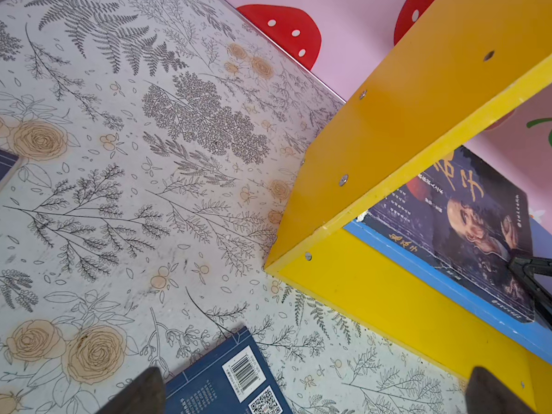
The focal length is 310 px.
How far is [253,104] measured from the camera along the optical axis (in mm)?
449

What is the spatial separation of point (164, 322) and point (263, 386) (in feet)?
0.346

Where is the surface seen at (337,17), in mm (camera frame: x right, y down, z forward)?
(104, -292, 500)

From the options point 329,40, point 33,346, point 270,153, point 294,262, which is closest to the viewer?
point 33,346

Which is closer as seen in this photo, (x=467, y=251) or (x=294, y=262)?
(x=467, y=251)

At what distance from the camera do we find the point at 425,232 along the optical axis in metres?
0.249

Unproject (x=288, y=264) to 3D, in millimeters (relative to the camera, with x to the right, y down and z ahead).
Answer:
(16, 61, 351)

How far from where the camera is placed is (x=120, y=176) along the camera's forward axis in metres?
0.324

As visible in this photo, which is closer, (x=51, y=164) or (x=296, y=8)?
(x=51, y=164)

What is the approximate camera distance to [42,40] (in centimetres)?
35.0

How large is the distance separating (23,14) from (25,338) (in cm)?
30.0

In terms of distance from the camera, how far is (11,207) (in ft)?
0.909

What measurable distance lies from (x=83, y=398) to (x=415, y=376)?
1.158 feet

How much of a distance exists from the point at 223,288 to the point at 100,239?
11.5 cm

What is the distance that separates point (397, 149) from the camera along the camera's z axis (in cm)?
20.2

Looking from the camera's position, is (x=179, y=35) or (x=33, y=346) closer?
(x=33, y=346)

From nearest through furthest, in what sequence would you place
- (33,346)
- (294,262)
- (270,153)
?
(33,346)
(294,262)
(270,153)

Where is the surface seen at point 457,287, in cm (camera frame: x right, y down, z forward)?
(16.4, 6.8, 25.8)

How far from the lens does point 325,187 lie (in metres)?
0.299

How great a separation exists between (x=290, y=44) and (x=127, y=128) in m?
0.341

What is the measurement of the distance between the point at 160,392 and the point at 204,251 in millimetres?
238

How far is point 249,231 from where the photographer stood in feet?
1.186

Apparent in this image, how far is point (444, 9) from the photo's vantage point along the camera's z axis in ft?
0.802
